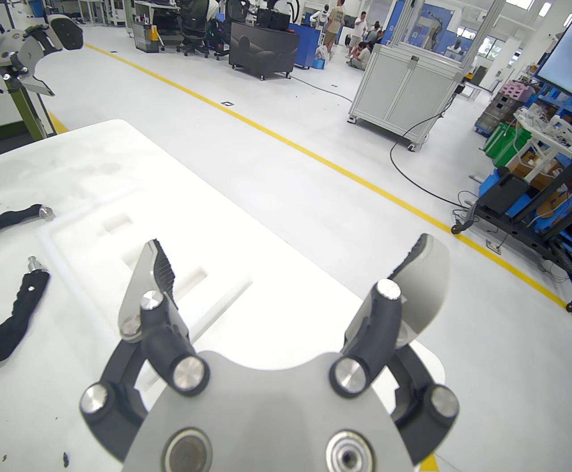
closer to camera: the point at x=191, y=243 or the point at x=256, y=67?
The point at x=191, y=243
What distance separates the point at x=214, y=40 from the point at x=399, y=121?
~3.50 m
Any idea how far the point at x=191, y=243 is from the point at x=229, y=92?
~2.86 m
